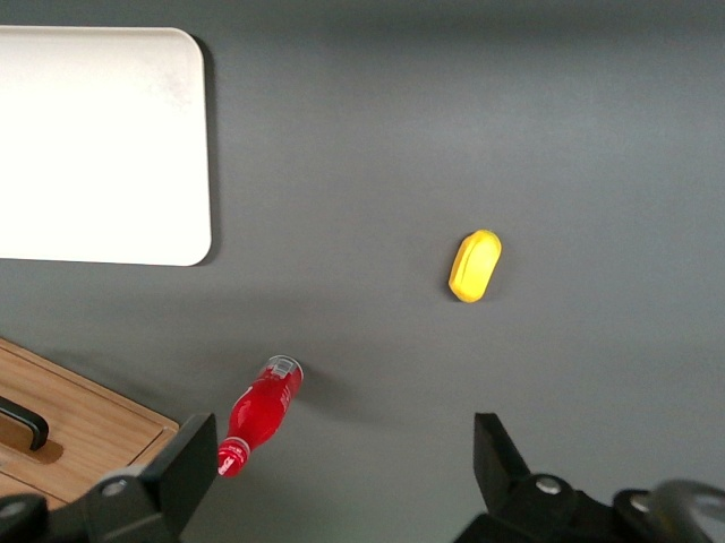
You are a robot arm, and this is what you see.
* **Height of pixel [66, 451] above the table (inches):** 4.6
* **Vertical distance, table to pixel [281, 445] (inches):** 0.0
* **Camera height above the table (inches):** 20.3
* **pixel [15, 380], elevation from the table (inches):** 2.1
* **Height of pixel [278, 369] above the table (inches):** 1.1
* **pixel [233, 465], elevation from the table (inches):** 7.1
